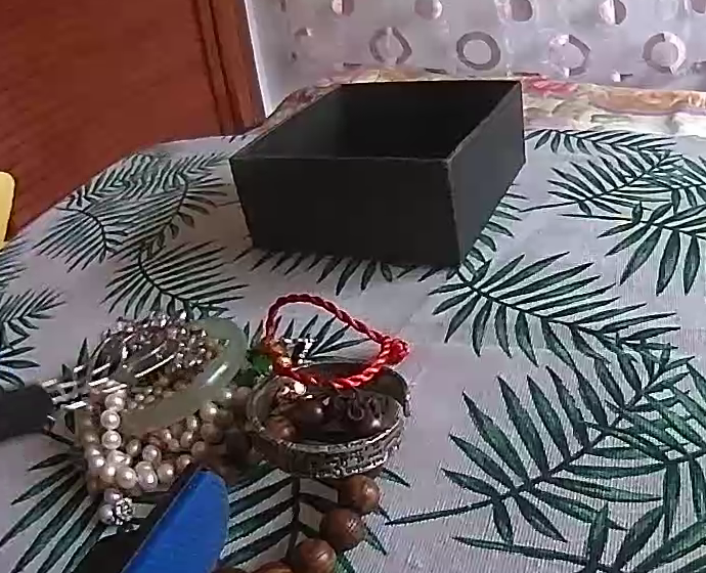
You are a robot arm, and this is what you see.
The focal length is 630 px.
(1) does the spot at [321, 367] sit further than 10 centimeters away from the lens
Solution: Yep.
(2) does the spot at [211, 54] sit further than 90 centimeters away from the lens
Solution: Yep.
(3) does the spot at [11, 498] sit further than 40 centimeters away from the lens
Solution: Nope.
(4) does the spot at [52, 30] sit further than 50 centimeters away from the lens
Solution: Yep.
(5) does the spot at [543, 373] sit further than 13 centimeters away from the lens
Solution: Yep.
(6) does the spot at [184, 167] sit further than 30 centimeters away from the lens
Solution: Yep.
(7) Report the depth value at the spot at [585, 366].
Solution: 22.8 centimeters, roughly.
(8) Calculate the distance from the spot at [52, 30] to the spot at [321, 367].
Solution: About 105.5 centimeters, straight-line.
